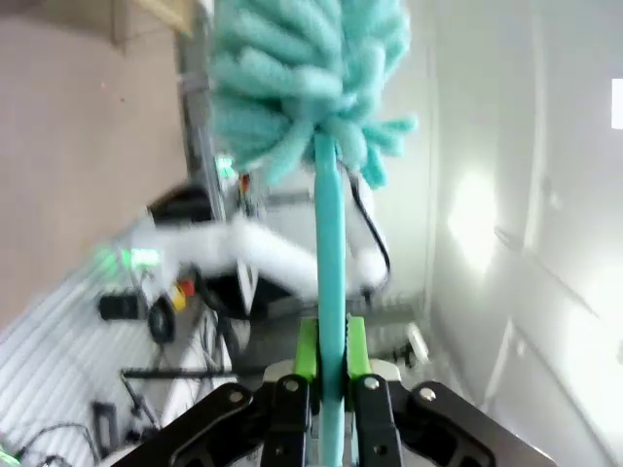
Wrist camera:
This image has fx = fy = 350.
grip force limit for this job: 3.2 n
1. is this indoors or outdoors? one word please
indoors
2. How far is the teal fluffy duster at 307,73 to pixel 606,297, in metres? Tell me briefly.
Roughly 1.91 m in a straight line.
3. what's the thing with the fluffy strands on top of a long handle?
a fluffy duster
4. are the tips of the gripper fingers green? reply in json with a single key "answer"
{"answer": "yes"}
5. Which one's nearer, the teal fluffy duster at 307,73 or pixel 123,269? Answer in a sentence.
That would be the teal fluffy duster at 307,73.
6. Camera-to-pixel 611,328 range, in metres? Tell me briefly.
About 1.24 m.
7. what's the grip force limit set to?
3.2 n
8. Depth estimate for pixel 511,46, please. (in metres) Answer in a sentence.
Pixel 511,46 sits about 1.83 m away.
